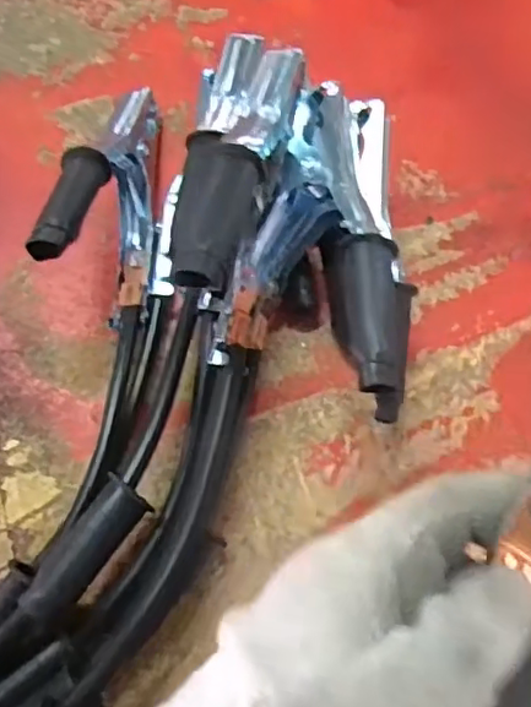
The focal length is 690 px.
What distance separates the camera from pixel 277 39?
0.413 metres

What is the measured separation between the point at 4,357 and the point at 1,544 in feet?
0.294

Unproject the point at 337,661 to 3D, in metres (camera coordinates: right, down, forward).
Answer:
(0.019, 0.080, 0.188)

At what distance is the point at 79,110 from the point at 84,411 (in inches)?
7.00

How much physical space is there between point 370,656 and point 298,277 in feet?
0.640

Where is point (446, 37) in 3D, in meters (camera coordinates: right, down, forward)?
(0.108, -0.190, 0.418)

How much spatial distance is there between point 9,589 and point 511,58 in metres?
0.390

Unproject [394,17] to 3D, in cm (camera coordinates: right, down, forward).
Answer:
(7.8, -20.5, 42.3)

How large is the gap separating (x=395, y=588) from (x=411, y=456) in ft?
0.445

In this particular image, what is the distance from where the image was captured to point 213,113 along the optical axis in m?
0.323

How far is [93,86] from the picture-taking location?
397 millimetres

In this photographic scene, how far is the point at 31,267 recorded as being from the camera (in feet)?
1.165

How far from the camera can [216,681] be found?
0.202 m

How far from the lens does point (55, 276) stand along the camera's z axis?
353 millimetres

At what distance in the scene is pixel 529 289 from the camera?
0.368 meters

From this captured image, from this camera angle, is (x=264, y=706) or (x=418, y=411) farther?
(x=418, y=411)

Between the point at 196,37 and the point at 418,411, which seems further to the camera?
the point at 196,37

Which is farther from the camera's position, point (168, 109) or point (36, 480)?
point (168, 109)

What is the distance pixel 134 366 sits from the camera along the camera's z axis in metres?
0.326

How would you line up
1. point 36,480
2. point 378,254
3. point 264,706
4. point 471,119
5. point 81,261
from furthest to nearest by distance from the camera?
point 471,119, point 81,261, point 36,480, point 378,254, point 264,706

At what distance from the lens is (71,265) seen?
0.356 m

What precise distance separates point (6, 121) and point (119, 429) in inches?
7.92

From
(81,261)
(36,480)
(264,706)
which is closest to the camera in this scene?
(264,706)
